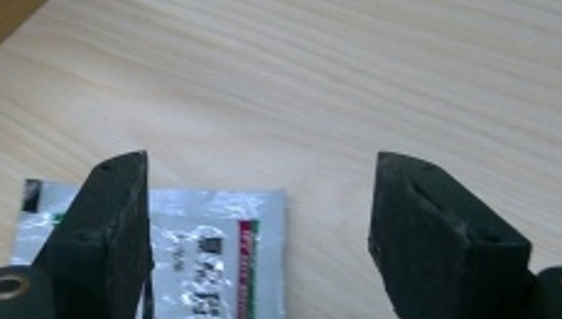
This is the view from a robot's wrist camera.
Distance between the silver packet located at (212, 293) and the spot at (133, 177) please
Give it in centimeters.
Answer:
7.4 centimeters
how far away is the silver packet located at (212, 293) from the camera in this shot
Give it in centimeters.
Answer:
15.2 centimeters
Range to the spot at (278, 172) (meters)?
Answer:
0.183 meters
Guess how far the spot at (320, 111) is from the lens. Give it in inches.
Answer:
7.8 inches
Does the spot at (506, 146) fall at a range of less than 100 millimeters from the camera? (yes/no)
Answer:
no
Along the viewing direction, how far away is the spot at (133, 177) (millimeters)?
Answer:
87 millimeters
